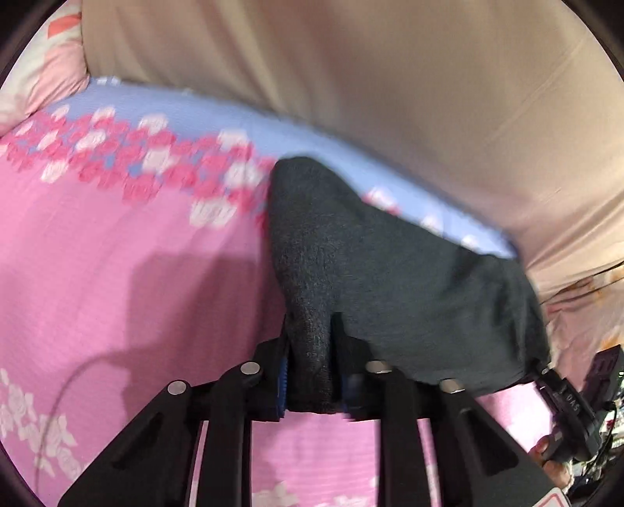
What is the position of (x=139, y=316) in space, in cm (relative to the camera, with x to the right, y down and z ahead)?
(-11.0, 3.4, 12.0)

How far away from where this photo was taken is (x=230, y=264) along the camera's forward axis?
0.546ft

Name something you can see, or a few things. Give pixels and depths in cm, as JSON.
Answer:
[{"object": "dark grey pants", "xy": [390, 273], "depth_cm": 19.8}, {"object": "pink flowered bedsheet", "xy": [116, 273], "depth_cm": 12.4}]

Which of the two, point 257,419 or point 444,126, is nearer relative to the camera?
point 257,419

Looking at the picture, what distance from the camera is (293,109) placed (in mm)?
281

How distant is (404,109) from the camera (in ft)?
0.73

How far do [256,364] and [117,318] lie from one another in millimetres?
109

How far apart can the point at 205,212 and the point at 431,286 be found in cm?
21.5

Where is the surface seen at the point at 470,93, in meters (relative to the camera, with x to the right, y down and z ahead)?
(0.164, -0.176, 0.164)

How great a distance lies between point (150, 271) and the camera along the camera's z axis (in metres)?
0.14

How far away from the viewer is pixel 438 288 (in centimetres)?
21.8

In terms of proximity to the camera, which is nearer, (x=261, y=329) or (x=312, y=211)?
(x=261, y=329)

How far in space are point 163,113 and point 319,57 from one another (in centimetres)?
19.6

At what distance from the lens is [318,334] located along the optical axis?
0.346 ft

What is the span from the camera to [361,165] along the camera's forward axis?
0.31 m

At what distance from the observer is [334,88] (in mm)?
228

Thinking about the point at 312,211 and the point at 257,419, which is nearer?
the point at 257,419

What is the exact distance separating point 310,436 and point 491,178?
1.267 feet
